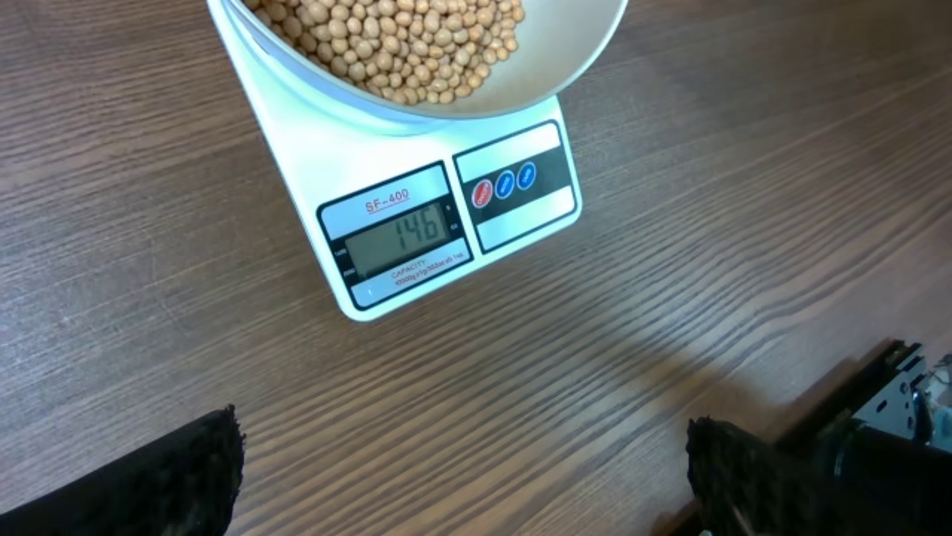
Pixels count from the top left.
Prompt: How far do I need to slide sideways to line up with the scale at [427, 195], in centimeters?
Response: left 2.5 centimeters

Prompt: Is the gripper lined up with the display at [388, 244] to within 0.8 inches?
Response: no

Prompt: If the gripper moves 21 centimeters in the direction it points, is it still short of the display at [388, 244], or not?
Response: no

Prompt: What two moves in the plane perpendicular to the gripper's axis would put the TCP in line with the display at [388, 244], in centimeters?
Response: left 4.3 centimeters, then down 2.2 centimeters

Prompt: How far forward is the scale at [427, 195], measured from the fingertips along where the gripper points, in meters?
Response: ~0.164 meters

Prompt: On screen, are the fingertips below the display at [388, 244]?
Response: yes

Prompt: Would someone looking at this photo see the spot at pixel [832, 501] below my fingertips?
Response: yes

